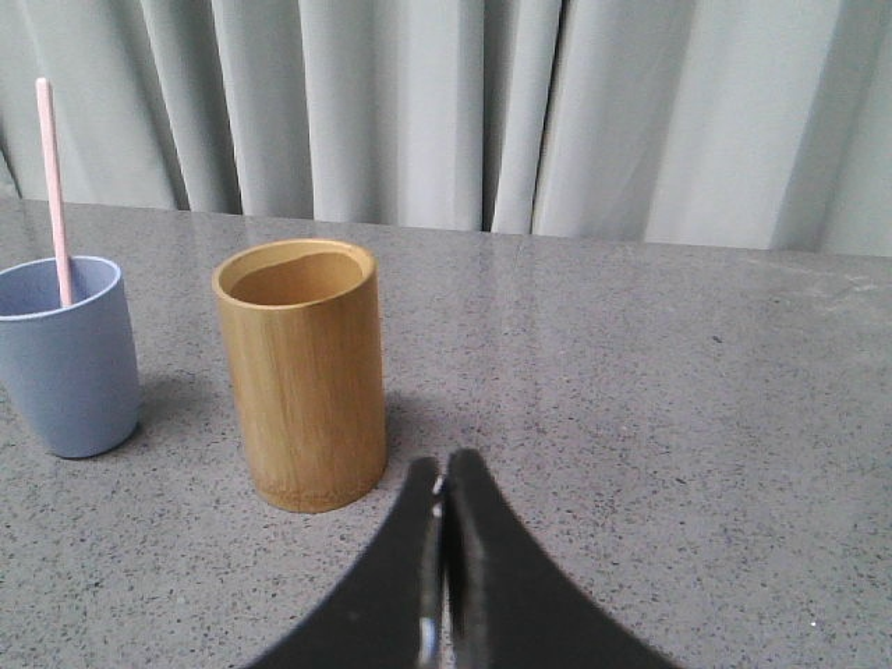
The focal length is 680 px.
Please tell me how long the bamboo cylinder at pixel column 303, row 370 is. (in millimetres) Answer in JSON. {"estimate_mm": 148}
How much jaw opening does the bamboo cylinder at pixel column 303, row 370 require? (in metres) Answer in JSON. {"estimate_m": 0.076}
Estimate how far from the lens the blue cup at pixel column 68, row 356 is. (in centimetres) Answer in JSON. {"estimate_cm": 37.1}
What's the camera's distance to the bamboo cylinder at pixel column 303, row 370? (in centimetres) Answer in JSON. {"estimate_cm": 32.5}
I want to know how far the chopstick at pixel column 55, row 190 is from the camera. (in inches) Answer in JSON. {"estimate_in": 16.0}
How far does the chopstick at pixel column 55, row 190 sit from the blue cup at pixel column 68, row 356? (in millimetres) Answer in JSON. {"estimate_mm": 104}
